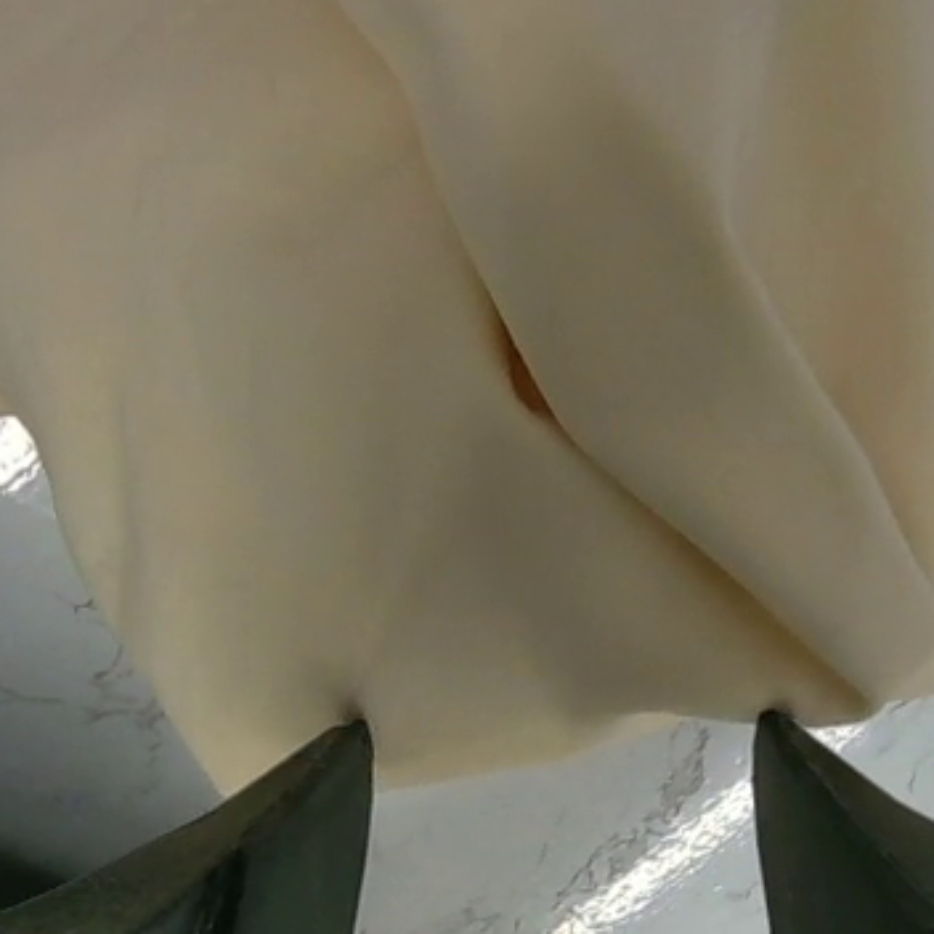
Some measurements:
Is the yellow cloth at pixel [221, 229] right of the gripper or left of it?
left

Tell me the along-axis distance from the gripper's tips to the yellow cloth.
around 4cm

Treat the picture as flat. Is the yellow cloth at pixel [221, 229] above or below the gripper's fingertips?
above

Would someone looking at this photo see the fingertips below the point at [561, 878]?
no

